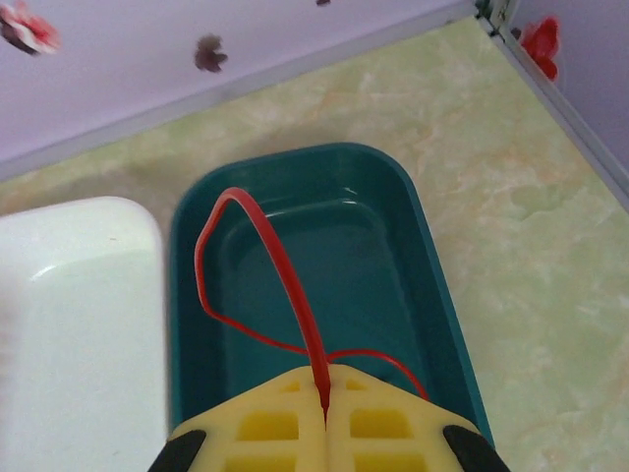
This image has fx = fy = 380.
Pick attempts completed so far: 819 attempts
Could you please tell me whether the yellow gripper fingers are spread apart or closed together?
The yellow gripper fingers are closed together.
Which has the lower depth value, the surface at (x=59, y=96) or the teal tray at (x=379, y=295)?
teal tray at (x=379, y=295)
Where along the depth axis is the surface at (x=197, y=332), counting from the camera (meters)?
0.249
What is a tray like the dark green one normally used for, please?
Holding or carrying items
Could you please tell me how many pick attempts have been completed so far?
So far, 819 pick attempts have been completed.
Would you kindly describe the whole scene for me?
Yellow gripper fingers are holding a thin, bent red cord over a dark green tray. A white tray sits to the left, and both rest on a pale green and beige marbled surface. Behind them are light purple walls with a few floral decorations.
